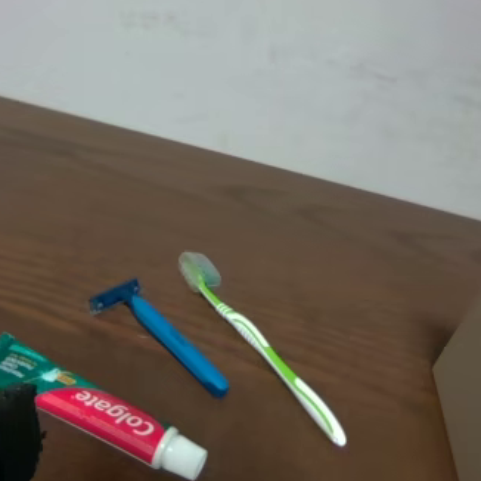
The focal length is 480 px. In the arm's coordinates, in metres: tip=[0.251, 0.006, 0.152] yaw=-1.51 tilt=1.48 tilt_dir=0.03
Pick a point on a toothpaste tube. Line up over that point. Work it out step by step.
Toothpaste tube: pixel (8, 365)
Spot straight below the gripper: below the picture
Error right in the picture: about -0.104 m
Error up in the picture: about 0.131 m
Picture right, in the arm's axes = (cos(yaw), sin(yaw)) = (cos(-1.51), sin(-1.51)) = (0.061, -0.998)
Picture up, in the arm's axes = (-sin(yaw), cos(yaw)) = (0.998, 0.061)
Move = error right * picture right + error up * picture up = -0.104 * (0.061, -0.998) + 0.131 * (0.998, 0.061) = (0.124, 0.112) m
New position = tip + move = (0.251, 0.006) + (0.124, 0.112) = (0.375, 0.118) m
Distance to move = sqrt(0.124^2 + 0.112^2) = 0.167 m
Lined up before the move (within 0.02 m)? 0.167 >= 0.02, so no
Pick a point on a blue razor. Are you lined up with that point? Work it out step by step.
Blue razor: pixel (126, 292)
Spot straight below the gripper: below the picture
Error right in the picture: about -0.055 m
Error up in the picture: about 0.210 m
Picture right, in the arm's axes = (cos(yaw), sin(yaw)) = (cos(-1.51), sin(-1.51)) = (0.061, -0.998)
Picture up, in the arm's axes = (-sin(yaw), cos(yaw)) = (0.998, 0.061)
Move = error right * picture right + error up * picture up = -0.055 * (0.061, -0.998) + 0.210 * (0.998, 0.061) = (0.206, 0.068) m
New position = tip + move = (0.251, 0.006) + (0.206, 0.068) = (0.457, 0.074) m
Distance to move = sqrt(0.206^2 + 0.068^2) = 0.217 m
Lined up (within 0.02 m)? 0.217 >= 0.02, so no
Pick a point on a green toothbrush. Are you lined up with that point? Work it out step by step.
Green toothbrush: pixel (201, 273)
Spot straight below the gripper: below the picture
Error right in the picture: about -0.005 m
Error up in the picture: about 0.247 m
Picture right, in the arm's axes = (cos(yaw), sin(yaw)) = (cos(-1.51), sin(-1.51)) = (0.061, -0.998)
Picture up, in the arm's axes = (-sin(yaw), cos(yaw)) = (0.998, 0.061)
Move = error right * picture right + error up * picture up = -0.005 * (0.061, -0.998) + 0.247 * (0.998, 0.061) = (0.246, 0.020) m
New position = tip + move = (0.251, 0.006) + (0.246, 0.020) = (0.497, 0.026) m
Distance to move = sqrt(0.246^2 + 0.020^2) = 0.247 m
Lined up (within 0.02 m)? 0.247 >= 0.02, so no
